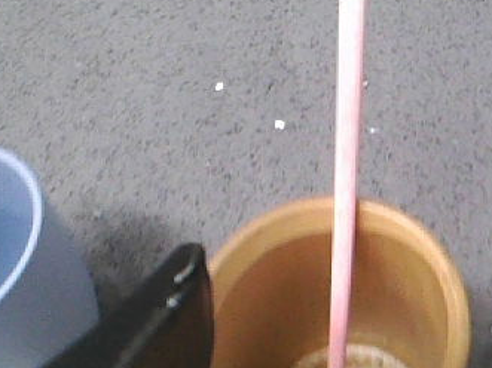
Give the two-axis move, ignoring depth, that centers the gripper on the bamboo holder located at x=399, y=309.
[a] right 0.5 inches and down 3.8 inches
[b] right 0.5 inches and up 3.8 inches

a

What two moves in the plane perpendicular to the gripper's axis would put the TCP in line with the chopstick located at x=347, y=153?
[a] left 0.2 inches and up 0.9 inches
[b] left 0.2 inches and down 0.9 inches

b

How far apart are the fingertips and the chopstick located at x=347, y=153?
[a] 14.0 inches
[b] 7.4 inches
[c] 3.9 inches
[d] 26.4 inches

c

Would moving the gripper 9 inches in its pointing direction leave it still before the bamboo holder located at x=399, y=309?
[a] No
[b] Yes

a

